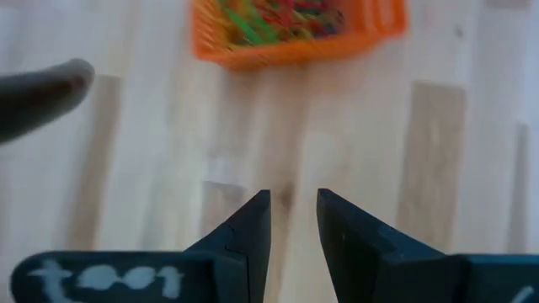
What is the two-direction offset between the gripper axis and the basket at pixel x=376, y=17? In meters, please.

right 0.076 meters / up 0.085 meters

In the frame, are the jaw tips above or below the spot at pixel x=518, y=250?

above

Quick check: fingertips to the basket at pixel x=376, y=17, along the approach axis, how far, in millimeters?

about 151 millimeters

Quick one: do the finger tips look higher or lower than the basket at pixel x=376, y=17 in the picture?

lower

